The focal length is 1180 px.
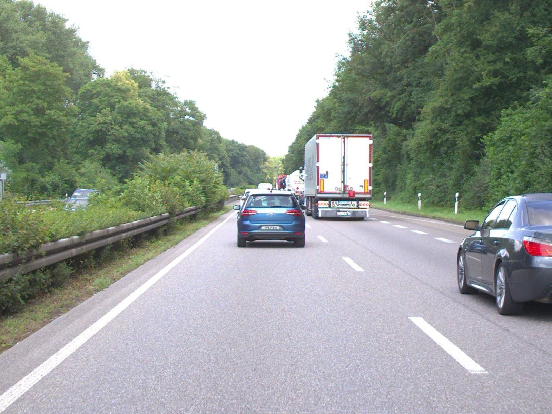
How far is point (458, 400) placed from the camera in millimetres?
8465

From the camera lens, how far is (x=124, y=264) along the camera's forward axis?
21627 millimetres

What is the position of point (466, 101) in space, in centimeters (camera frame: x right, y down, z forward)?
(1011, -555, 6278)

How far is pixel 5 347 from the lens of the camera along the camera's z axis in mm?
11041

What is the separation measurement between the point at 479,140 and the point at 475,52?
6759mm

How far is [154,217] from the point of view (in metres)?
28.0

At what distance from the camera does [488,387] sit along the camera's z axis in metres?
9.02

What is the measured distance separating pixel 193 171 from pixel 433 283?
33.8 m

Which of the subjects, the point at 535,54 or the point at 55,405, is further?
the point at 535,54

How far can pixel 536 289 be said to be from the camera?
12.4 m

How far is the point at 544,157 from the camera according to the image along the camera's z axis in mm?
46536

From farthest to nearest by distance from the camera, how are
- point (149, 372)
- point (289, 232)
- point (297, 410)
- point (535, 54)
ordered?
point (535, 54), point (289, 232), point (149, 372), point (297, 410)

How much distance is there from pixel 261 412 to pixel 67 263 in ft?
30.7

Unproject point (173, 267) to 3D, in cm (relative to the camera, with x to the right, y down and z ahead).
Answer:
(-188, 110, 2172)

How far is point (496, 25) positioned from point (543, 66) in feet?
12.4

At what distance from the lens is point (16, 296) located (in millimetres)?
13139

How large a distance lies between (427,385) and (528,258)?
3554 millimetres

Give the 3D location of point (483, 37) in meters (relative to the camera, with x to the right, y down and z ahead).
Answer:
(11.31, -9.16, 64.28)

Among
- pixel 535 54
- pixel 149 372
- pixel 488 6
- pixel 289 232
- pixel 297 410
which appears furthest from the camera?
pixel 488 6

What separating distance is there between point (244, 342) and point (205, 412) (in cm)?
355

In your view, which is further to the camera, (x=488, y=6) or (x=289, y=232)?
(x=488, y=6)

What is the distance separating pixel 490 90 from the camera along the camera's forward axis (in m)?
62.8

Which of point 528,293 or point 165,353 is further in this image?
point 528,293
